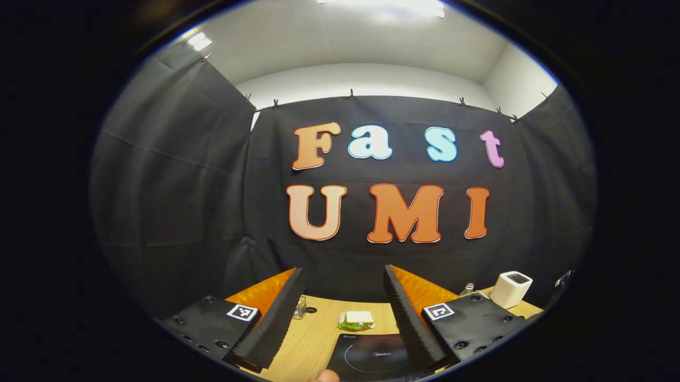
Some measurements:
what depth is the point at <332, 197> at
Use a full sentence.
The scene depth at the point at <332, 197> is 84.4 centimeters.
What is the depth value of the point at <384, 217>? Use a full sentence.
The point at <384, 217> lies at roughly 75.4 centimeters from the camera.
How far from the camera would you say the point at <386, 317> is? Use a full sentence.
Seen from the camera, the point at <386, 317> lies at a depth of 52.6 centimeters.
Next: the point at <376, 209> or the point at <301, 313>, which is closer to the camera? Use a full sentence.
In the depth comparison of the point at <376, 209> and the point at <301, 313>, the closer one is the point at <301, 313>.
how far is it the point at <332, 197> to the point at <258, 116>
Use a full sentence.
The actual distance between the point at <332, 197> and the point at <258, 116> is close to 91.7 centimeters.
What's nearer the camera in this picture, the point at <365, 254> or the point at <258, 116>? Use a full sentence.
In this photo, of the point at <365, 254> and the point at <258, 116>, the one closer to the camera is the point at <365, 254>.
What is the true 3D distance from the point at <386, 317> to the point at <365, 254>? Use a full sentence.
The real-world distance between the point at <386, 317> and the point at <365, 254> is approximately 36.8 centimeters.
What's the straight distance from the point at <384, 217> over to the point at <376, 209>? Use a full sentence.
The 3D distance between the point at <384, 217> and the point at <376, 209> comes to 5.9 centimeters.
